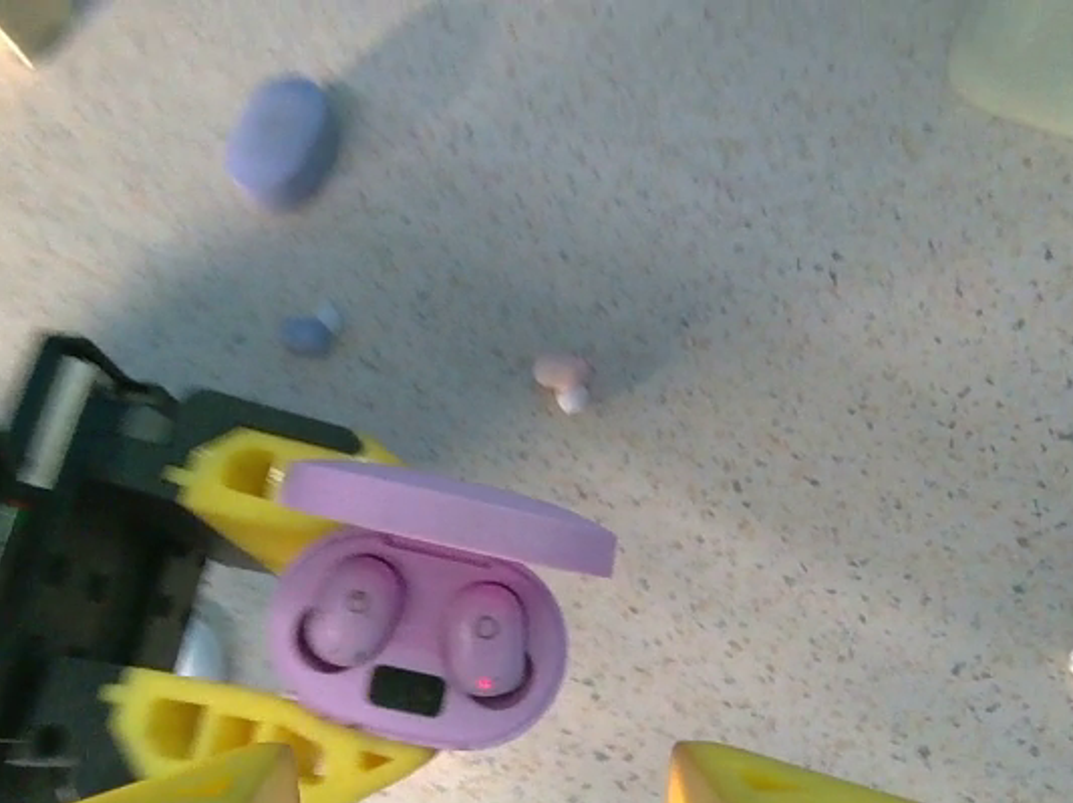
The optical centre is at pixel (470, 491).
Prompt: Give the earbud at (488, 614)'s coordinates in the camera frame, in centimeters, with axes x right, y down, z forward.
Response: 0.3, 2.3, 14.9

